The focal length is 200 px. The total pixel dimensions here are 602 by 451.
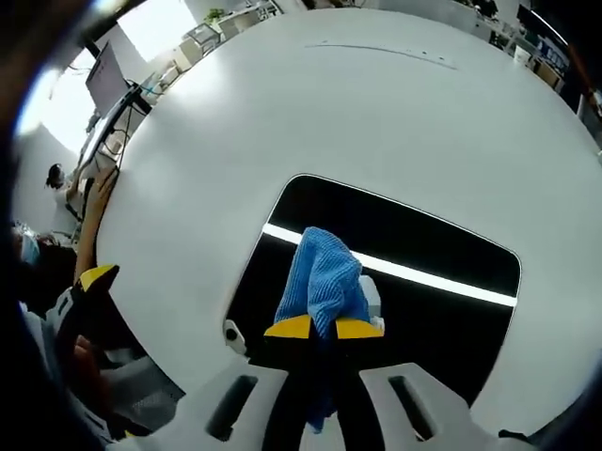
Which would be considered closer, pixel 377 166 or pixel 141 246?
pixel 377 166

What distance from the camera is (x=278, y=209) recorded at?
0.502ft

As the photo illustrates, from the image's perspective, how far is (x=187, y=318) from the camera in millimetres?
142

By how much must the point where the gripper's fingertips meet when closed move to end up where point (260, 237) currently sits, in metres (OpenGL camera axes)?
(-0.051, 0.049, -0.021)

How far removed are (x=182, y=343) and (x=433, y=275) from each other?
223 mm

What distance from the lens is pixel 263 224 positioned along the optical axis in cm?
15.5

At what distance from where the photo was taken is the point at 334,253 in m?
0.104

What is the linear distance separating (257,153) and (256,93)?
0.389ft

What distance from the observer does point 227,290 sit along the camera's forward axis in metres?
0.143

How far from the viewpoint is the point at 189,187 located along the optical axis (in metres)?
0.185

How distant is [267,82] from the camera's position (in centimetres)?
22.2

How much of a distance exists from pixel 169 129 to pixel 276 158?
253 mm

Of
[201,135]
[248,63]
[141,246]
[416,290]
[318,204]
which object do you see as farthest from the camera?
[248,63]

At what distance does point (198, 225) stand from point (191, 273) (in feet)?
0.154

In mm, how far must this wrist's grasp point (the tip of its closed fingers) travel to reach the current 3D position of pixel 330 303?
39

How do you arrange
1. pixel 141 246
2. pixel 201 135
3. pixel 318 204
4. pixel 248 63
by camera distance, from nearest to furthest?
pixel 318 204 → pixel 141 246 → pixel 201 135 → pixel 248 63

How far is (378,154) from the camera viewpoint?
0.510ft

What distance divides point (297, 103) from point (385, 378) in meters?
0.244

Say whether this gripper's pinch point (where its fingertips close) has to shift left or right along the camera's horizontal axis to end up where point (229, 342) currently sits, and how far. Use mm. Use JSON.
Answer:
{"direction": "left", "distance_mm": 77}

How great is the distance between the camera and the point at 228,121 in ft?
0.677

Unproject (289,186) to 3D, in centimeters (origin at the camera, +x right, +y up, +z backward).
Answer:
(-1.8, 3.4, -15.7)

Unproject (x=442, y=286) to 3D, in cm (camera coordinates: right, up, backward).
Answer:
(9.2, -4.1, -11.3)

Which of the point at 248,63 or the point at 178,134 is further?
the point at 248,63

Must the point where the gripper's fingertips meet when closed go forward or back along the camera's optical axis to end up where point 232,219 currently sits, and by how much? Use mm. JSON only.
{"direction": "forward", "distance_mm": 34}

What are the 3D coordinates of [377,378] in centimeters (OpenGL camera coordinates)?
(2.3, -5.2, -5.1)

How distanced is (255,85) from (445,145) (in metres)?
0.258
